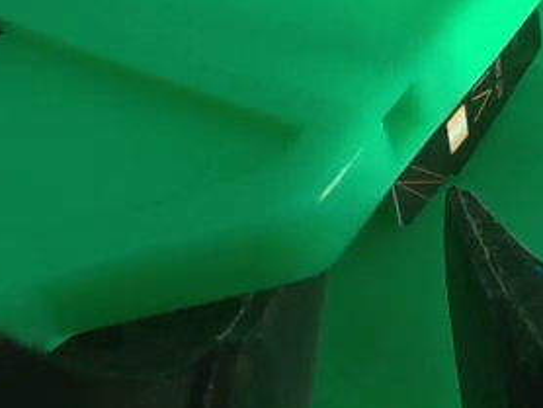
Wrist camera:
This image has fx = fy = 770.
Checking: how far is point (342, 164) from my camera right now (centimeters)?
7.5 cm.
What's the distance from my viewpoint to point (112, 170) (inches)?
3.7 in.
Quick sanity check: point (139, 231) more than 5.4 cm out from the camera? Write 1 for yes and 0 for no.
1
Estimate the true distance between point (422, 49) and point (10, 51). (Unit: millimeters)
65 mm.
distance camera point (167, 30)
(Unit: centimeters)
10.0 cm.
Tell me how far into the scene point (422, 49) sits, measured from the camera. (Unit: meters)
0.080 m.
